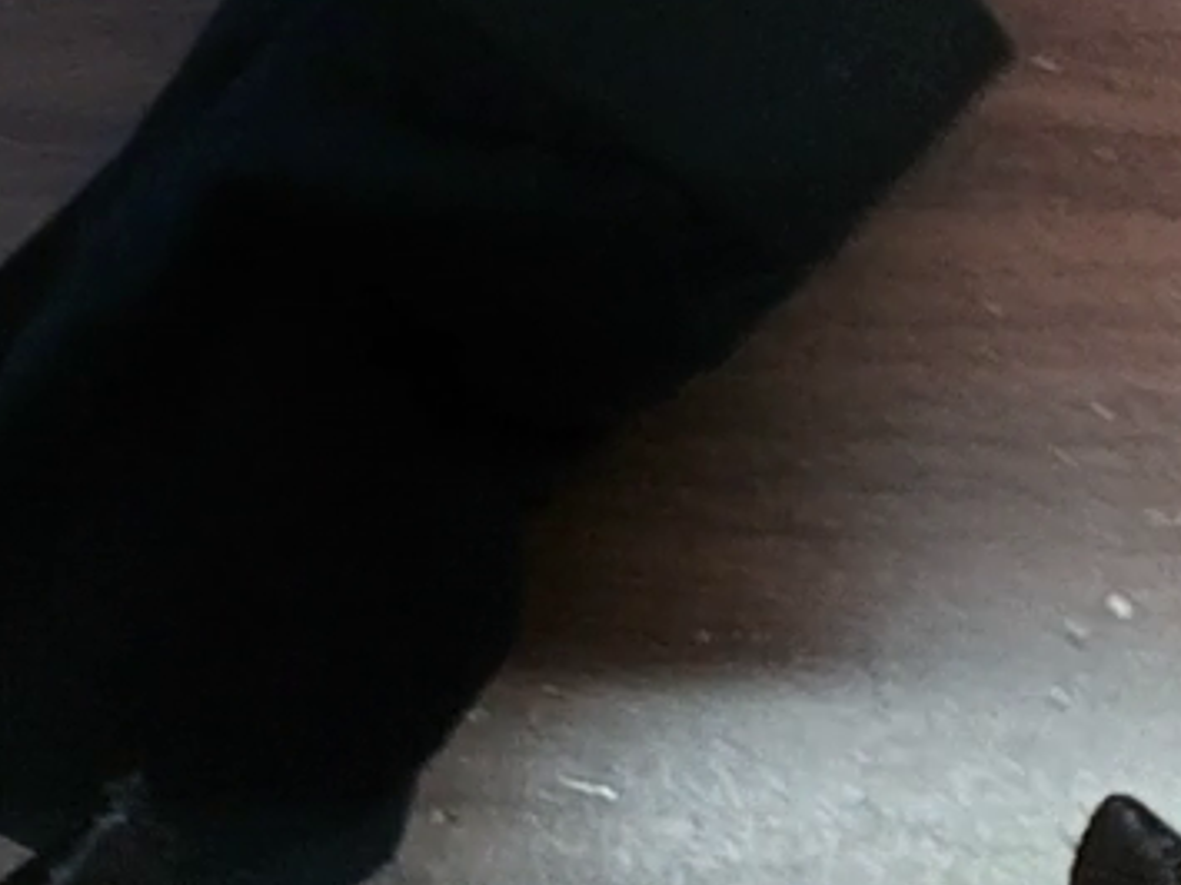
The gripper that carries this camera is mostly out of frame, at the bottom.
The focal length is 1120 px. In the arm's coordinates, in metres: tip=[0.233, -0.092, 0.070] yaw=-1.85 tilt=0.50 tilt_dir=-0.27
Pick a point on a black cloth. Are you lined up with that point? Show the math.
Black cloth: at (583, 54)
Where the gripper would land: (620, 688)
Offset right in the image: about -0.003 m
Offset up in the image: about 0.078 m
Image right, in the arm's axes = (cos(yaw), sin(yaw)) = (cos(-1.85), sin(-1.85)) = (-0.276, -0.961)
Image up, in the arm's axes = (-sin(yaw), cos(yaw)) = (0.961, -0.276)
Move = offset right * image right + offset up * image up = -0.003 * (-0.276, -0.961) + 0.078 * (0.961, -0.276) = (0.076, -0.019) m
Goal = tip + move = (0.233, -0.092) + (0.076, -0.019) = (0.309, -0.111) m
Length of the move = sqrt(0.076^2 + (-0.019)^2) = 0.078 m
Lined up (within 0.02 m)? 0.078 >= 0.02, so no
